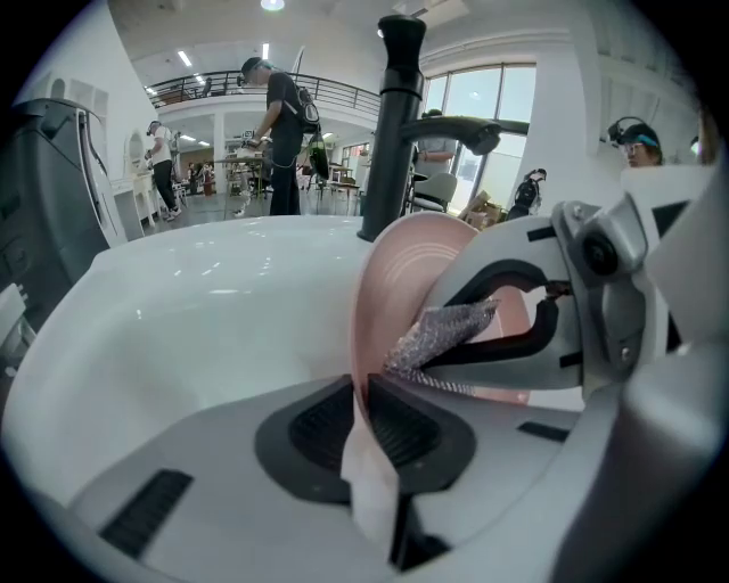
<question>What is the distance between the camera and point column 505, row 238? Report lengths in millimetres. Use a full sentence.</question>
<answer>The camera is separated from point column 505, row 238 by 77 millimetres.</answer>
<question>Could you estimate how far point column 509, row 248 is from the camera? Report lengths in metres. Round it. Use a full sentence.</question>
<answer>In this image, the depth of point column 509, row 248 is roughly 0.07 metres.</answer>
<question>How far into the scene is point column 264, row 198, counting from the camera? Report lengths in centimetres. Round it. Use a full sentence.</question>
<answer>The estimated depth of point column 264, row 198 from the camera is 298 centimetres.</answer>
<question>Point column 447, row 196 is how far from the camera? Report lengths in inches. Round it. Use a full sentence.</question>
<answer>Along the camera's viewing axis, point column 447, row 196 is 60 inches out.</answer>
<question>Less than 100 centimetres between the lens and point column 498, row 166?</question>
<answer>No.</answer>
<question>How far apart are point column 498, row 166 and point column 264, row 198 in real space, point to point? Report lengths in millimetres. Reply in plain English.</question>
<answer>Straight-line distance, point column 498, row 166 to point column 264, row 198: 4945 millimetres.</answer>
